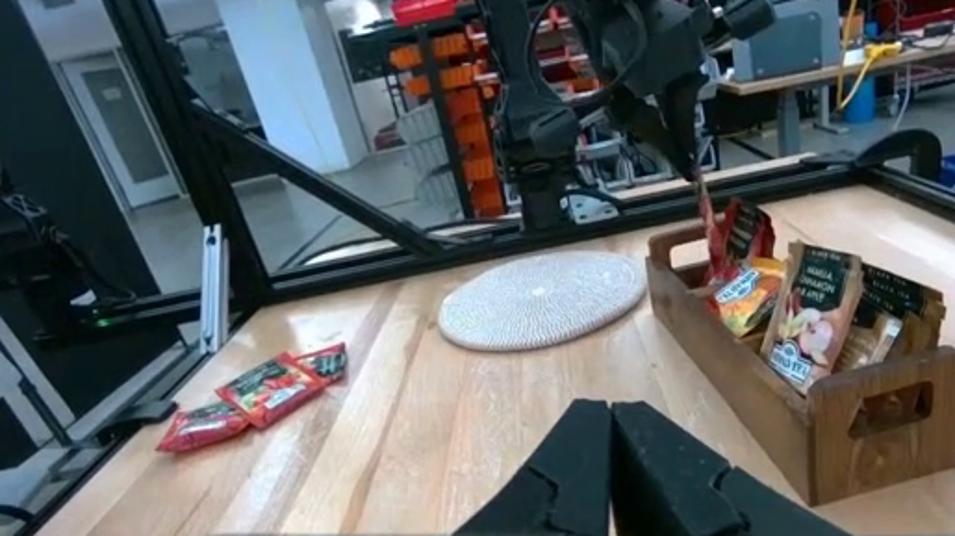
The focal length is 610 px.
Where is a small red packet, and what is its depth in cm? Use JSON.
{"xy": [279, 384], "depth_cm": 49.2}
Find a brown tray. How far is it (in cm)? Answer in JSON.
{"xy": [861, 436], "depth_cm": 27.9}
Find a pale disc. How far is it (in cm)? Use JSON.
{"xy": [547, 297], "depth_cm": 56.1}
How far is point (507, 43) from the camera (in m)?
0.610
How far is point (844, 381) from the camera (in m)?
0.267
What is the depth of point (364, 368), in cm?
51.4
